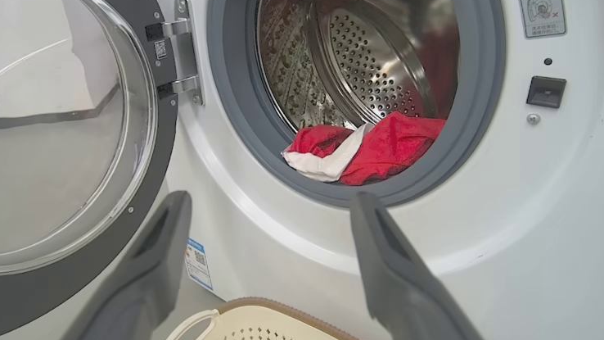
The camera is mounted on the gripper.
Which lies at a shorter distance from the camera: point (114, 113) or point (434, 31)? Reply in plain English. Point (114, 113), I think.
Taking 900 millimetres as the threshold, is point (210, 183) beyond it from the camera? no
Point (110, 220) is further than point (51, 115) by how much? Reply in plain English. Approximately 65 millimetres.
How far back is point (138, 12) relative to point (552, 222), as seen by the camera? Reply in plain English. Close to 125 millimetres.
Measure point (552, 222) to point (434, 31), straight line. Reply in plain English. They're about 452 millimetres apart.
Using depth, how far is point (114, 113) from point (210, 183)? Reply in plain English. About 176 millimetres.
